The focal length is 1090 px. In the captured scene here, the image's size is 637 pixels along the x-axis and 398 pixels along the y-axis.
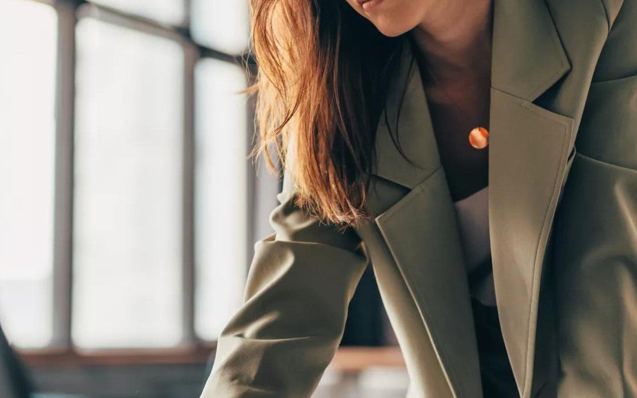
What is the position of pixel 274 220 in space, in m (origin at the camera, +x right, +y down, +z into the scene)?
(-0.04, 0.02, 1.10)

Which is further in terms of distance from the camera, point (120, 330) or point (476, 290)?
point (120, 330)

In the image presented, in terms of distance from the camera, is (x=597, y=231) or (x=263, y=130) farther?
(x=263, y=130)

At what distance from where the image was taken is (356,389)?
3.95 m

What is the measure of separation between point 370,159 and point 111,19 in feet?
15.8

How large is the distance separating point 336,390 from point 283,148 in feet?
9.51

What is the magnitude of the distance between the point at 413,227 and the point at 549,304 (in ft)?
0.47

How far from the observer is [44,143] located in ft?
17.4

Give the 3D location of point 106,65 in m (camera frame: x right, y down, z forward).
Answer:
(-1.10, -0.69, 5.69)

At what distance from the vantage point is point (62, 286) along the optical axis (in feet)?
17.5

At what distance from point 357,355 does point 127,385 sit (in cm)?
123

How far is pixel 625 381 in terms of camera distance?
2.96 ft

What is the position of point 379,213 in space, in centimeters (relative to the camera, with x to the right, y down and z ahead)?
(6, 1, 104)

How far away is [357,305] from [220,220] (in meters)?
1.57

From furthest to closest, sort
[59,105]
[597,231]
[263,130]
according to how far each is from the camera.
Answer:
[59,105]
[263,130]
[597,231]

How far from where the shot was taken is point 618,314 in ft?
3.01

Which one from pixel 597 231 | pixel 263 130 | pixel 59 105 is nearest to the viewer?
pixel 597 231

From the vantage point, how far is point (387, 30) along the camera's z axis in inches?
41.0

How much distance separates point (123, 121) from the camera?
5803mm

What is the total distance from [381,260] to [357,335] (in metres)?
6.82

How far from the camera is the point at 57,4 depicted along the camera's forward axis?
17.7ft

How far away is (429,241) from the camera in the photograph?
1.04 m

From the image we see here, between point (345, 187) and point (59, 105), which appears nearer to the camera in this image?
point (345, 187)
